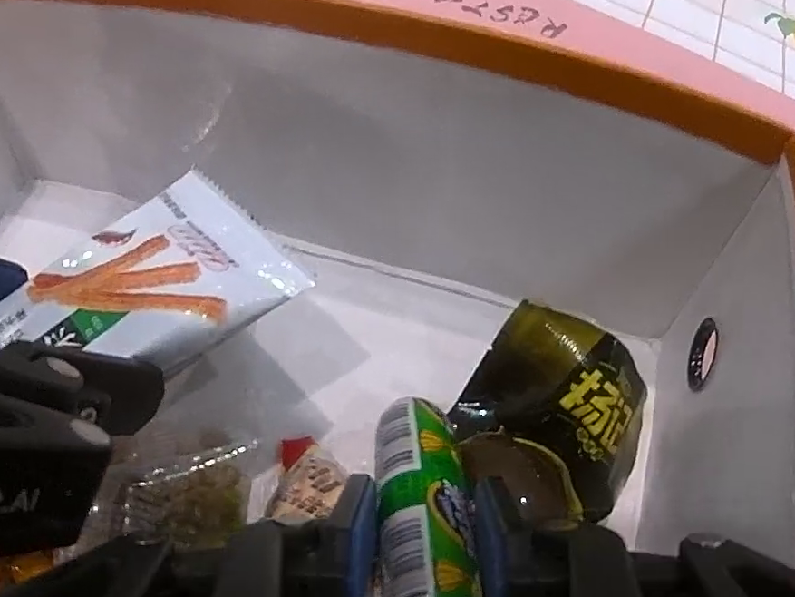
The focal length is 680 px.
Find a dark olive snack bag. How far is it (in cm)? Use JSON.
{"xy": [557, 385], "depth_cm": 17.7}
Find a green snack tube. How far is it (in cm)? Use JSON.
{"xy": [426, 515], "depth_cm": 12.8}
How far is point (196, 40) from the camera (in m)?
0.180
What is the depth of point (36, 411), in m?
0.086
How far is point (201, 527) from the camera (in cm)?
14.5
